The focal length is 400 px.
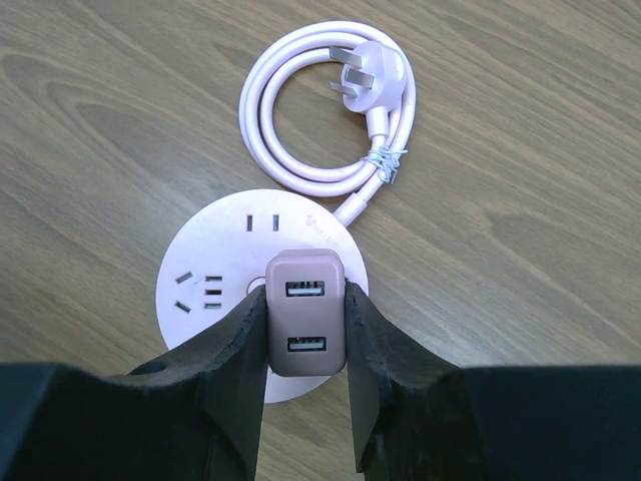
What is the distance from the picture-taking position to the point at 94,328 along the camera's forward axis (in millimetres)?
212

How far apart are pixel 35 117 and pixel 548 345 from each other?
0.318 meters

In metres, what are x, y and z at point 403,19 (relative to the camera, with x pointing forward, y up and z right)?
(0.239, 0.136, 0.049)

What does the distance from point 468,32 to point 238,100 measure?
5.68 inches

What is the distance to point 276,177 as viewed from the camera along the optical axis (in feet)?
0.701

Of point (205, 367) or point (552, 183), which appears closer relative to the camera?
point (205, 367)

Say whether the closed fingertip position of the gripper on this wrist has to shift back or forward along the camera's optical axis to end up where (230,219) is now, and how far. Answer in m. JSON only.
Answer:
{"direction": "forward", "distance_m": 0.043}

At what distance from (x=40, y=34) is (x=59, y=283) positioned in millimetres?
153

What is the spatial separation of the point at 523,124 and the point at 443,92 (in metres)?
0.050

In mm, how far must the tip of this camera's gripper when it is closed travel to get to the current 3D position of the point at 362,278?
45

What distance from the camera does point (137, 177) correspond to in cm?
22.5

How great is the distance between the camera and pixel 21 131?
22.9 centimetres

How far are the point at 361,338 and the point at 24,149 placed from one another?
238 millimetres

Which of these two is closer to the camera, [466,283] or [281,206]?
[281,206]

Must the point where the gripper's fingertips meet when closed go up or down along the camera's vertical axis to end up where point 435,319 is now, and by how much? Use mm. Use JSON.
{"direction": "down", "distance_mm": 21}

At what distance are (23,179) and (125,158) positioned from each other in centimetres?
6.0

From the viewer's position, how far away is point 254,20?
0.785 feet

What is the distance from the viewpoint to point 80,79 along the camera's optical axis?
234mm

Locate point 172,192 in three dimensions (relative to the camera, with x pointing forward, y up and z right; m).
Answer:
(0.223, 0.029, -0.085)

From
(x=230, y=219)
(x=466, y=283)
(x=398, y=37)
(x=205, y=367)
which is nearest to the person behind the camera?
(x=205, y=367)

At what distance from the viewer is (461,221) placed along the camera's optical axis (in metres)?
0.220

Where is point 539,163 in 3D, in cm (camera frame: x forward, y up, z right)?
(22.5, 4.6, 12.4)

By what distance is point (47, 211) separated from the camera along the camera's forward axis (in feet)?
0.728

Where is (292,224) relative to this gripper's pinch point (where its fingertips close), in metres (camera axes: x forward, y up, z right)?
(0.042, 0.028, -0.009)

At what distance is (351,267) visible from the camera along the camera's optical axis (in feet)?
0.615

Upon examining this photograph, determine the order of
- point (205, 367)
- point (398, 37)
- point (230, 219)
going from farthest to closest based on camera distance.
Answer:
1. point (398, 37)
2. point (230, 219)
3. point (205, 367)

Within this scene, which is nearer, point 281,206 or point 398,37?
point 281,206
